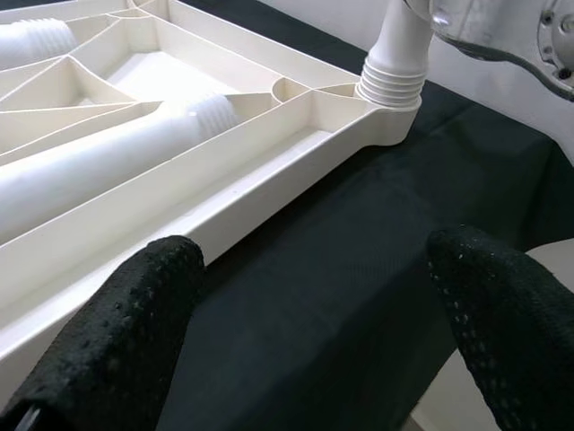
Question: Tell me if point (293,218) is nearer to the camera than 10 cm.
a) No b) Yes
Answer: a)

Question: What distance is point (35,233) from the camera at?
a) 30.8 cm b) 14.6 cm c) 64.8 cm d) 7.0 cm
Answer: b)

Question: Is point (530,156) more than 58 cm from where the picture was taken?
a) No b) Yes
Answer: a)

Question: Depth reading at point (104,98)?
a) 25.3 cm b) 47.2 cm c) 164.7 cm d) 88.2 cm
Answer: a)

Question: I want to know how far point (500,185) is from the camera.
a) 4.7 cm b) 8.3 cm c) 14.9 cm d) 26.6 cm
Answer: d)

